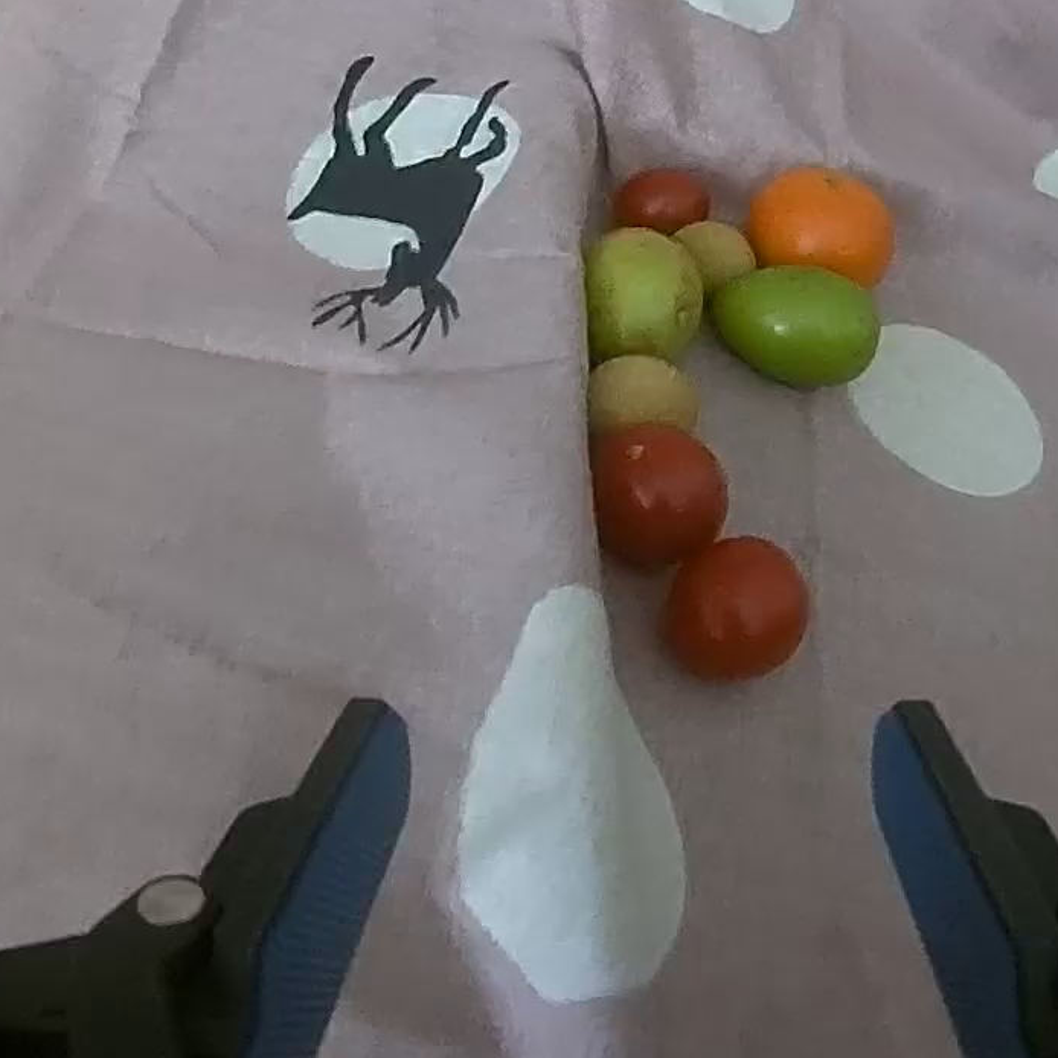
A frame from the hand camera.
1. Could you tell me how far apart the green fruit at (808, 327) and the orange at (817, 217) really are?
I get 4.0 cm.
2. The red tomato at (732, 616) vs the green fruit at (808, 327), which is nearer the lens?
The red tomato is closer to the camera.
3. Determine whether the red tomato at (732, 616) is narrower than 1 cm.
No.
